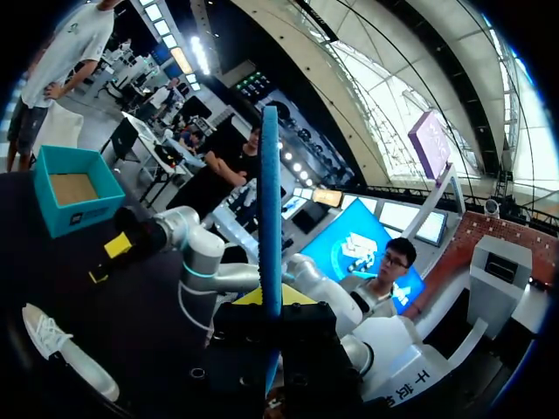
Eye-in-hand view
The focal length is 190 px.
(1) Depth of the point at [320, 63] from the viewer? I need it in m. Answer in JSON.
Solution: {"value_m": 4.10}
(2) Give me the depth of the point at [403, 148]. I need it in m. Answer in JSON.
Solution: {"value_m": 4.02}
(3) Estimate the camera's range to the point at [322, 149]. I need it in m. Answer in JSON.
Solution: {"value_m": 6.01}
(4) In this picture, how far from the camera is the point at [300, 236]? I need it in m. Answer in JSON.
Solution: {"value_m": 5.69}
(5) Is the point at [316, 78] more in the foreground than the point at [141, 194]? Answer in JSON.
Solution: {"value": false}
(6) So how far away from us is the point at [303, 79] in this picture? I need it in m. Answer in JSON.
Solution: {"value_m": 4.61}
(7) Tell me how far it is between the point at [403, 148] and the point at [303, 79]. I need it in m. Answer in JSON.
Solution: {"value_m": 3.63}
